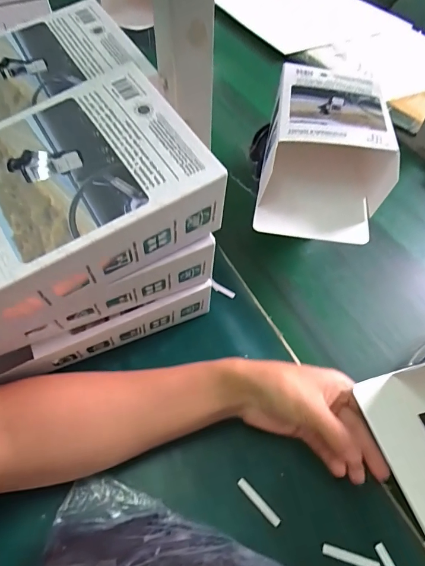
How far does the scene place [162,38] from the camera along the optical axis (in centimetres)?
30.0

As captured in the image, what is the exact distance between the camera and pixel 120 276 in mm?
283

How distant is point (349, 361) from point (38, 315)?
0.360 meters

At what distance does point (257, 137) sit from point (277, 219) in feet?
0.480

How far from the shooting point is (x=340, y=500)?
0.333 metres

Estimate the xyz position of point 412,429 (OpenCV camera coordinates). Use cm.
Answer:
(16.8, 12.3, 31.7)

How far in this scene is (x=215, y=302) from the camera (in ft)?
1.470

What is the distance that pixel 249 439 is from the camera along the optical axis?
0.360m

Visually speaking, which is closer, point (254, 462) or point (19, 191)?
point (19, 191)

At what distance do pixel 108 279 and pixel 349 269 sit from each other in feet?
1.139

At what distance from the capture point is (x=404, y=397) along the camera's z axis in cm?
32.9

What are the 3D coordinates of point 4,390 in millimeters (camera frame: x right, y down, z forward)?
(-171, 88, 310)

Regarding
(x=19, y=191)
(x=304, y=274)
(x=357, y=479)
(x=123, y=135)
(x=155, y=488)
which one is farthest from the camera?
(x=304, y=274)

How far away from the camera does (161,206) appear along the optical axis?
23.7 cm

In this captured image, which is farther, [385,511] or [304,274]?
[304,274]

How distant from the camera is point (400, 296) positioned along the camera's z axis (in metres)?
0.497

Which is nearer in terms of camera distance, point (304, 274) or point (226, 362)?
point (226, 362)

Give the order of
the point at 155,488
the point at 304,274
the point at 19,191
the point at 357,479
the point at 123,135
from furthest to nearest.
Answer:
1. the point at 304,274
2. the point at 155,488
3. the point at 357,479
4. the point at 123,135
5. the point at 19,191

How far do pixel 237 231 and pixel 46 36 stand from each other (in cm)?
28.1

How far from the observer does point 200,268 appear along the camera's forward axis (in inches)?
13.45

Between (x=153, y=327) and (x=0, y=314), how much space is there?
0.174 m

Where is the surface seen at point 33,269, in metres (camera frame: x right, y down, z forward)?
(-0.101, -0.008, 0.214)

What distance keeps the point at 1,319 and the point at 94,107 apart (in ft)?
0.529
